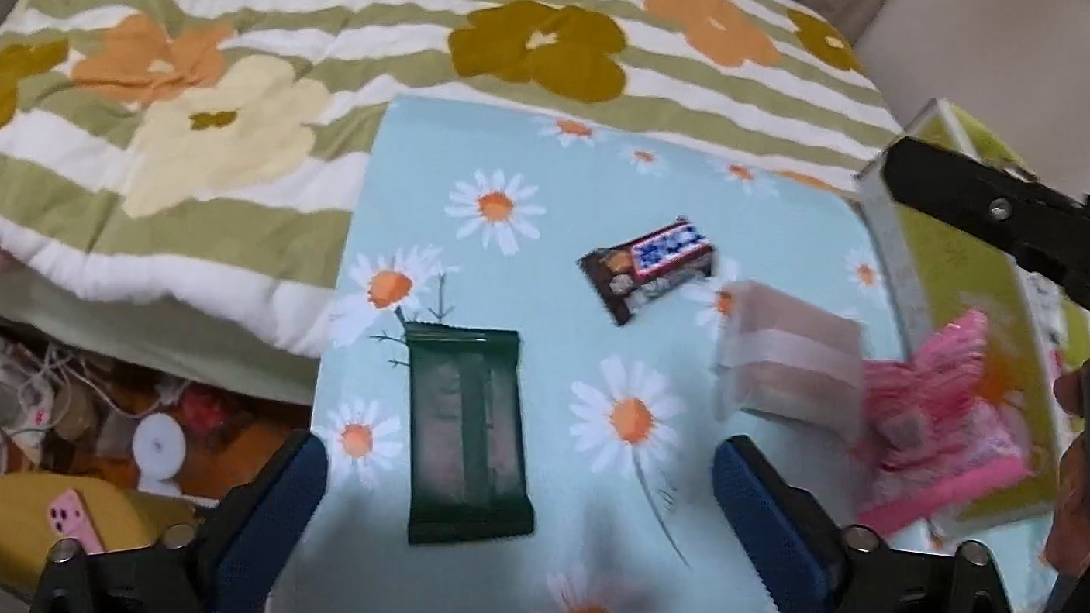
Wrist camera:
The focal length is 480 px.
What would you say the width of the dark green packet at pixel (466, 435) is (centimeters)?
5.0cm
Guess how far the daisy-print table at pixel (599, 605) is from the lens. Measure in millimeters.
183mm
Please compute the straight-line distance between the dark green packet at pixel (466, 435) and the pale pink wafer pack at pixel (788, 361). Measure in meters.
0.163m
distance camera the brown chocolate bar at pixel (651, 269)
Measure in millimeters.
242mm
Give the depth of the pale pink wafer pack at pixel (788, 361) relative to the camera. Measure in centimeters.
21.6cm
